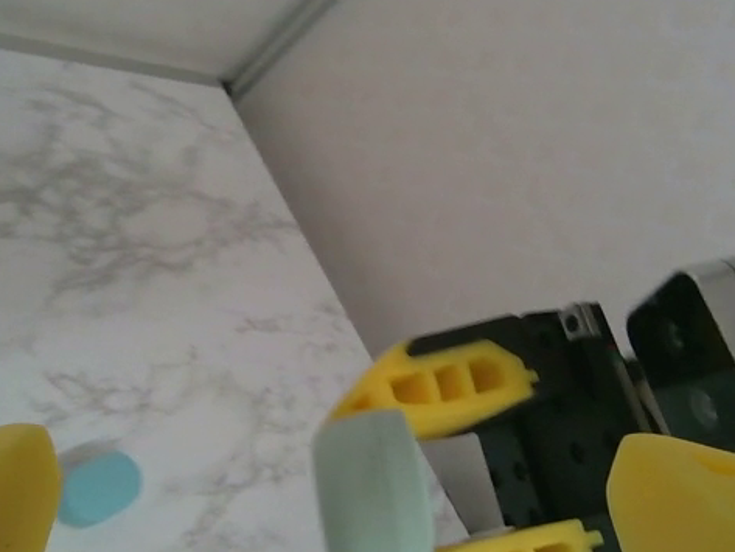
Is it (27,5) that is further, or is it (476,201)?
(476,201)

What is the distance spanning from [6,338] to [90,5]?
395 millimetres

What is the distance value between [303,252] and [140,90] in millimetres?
280

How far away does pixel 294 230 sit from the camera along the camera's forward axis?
79.9 centimetres

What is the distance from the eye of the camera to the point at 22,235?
1.583 ft

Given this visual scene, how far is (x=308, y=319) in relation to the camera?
2.385ft

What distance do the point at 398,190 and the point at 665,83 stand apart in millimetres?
330

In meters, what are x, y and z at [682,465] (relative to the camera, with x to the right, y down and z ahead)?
(0.039, 0.024, 0.078)

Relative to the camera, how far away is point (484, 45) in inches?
29.01

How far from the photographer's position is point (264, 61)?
0.87m

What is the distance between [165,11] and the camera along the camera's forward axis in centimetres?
70.2

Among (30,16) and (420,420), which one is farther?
(30,16)

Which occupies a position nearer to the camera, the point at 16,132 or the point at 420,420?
the point at 420,420

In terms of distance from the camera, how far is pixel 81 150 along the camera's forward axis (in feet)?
1.90

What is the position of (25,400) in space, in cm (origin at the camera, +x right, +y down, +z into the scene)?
(-24.5, 8.9, 41.7)

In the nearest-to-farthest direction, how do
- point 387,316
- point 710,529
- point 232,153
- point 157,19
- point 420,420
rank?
point 710,529
point 420,420
point 157,19
point 232,153
point 387,316

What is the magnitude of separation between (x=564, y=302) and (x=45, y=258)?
1.836 ft

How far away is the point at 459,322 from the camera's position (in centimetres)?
79.8

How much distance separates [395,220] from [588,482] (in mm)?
647

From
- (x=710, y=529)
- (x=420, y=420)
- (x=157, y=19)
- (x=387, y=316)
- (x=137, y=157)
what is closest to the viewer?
(x=710, y=529)

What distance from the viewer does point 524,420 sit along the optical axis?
0.22 m

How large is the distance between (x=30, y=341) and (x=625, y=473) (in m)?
0.46

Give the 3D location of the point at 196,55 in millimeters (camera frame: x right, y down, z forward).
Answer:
(-234, -302, 812)
